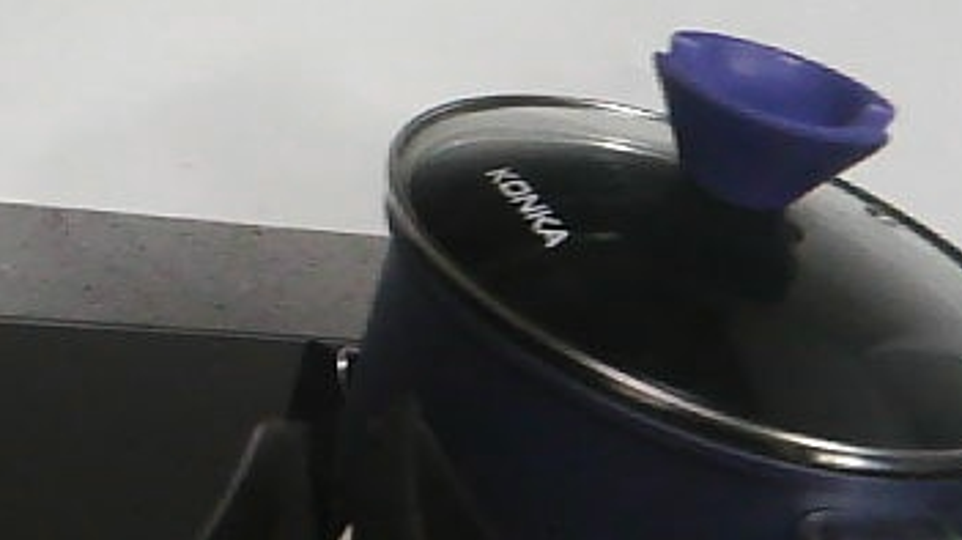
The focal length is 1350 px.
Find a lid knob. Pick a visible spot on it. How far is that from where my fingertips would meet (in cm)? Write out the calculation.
Where the fingertips would meet: pixel (342, 521), depth ≈ 11.6 cm
Lid knob: pixel (768, 121), depth ≈ 29.3 cm
Forward = object depth - fingertip depth = 29.3 - 11.6 = 17.7 cm
Right of the fingertips ≈ 9.2 cm
Down from the fingertips ≈ -3.6 cm
Total distance = √(forward² + right² + down²) = √(17.7² + 9.2² + (-3.6)²) = 20.3 cm
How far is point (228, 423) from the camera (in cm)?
48.0
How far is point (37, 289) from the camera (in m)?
0.532
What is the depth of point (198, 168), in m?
0.603
